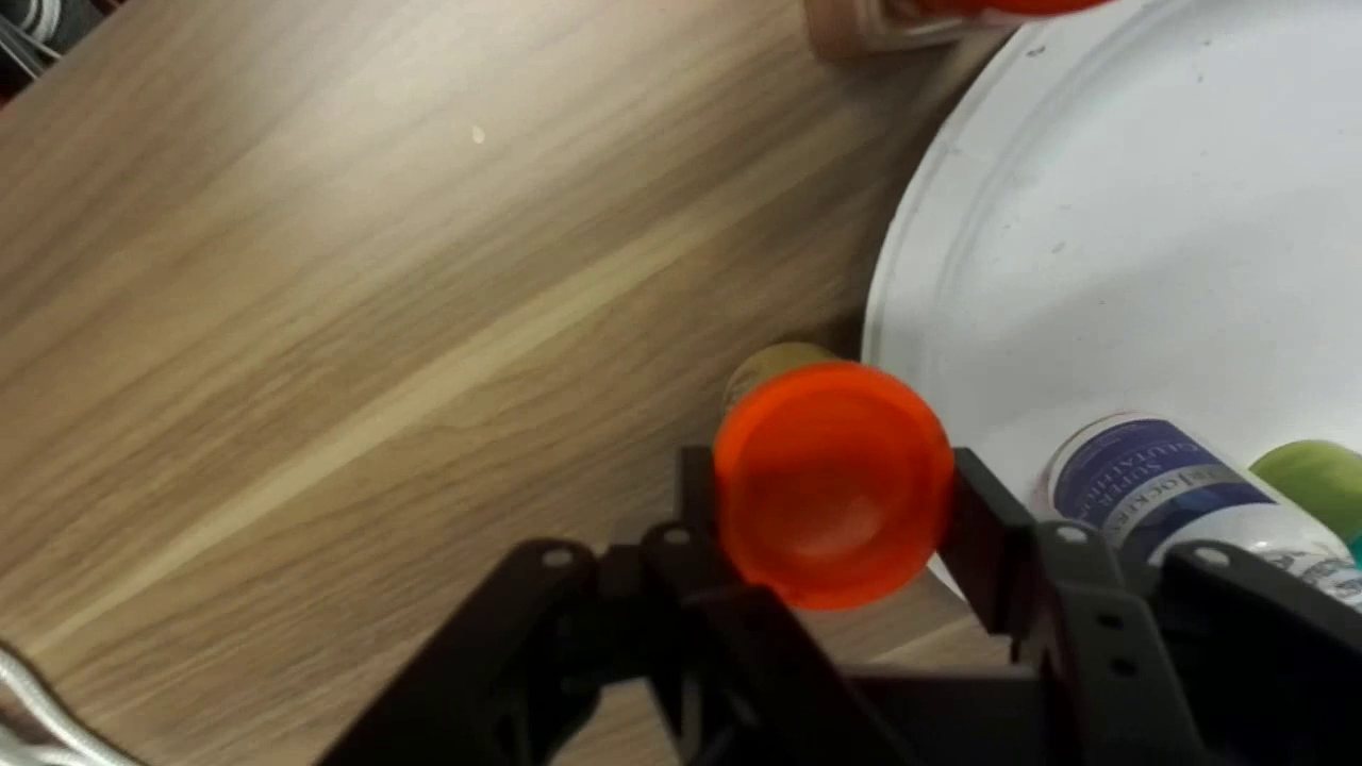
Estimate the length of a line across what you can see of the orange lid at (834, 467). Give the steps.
Actual size ≈ 5.0 cm
Endpoints: (834, 362), (834, 609)
Size in the image = 609 − 362 = 247 px
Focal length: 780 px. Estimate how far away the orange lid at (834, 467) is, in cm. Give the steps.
Depth = focal length × actual size / size in the image = 780 × 5.0 / 247 = 15.8 cm
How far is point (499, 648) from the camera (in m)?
0.097
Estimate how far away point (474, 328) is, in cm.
22.7
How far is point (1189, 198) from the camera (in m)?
0.205
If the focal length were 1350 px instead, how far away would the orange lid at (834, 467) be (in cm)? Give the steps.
Depth = focal length × actual size / size in the image = 1350 × 5.0 / 247 = 27.3 cm
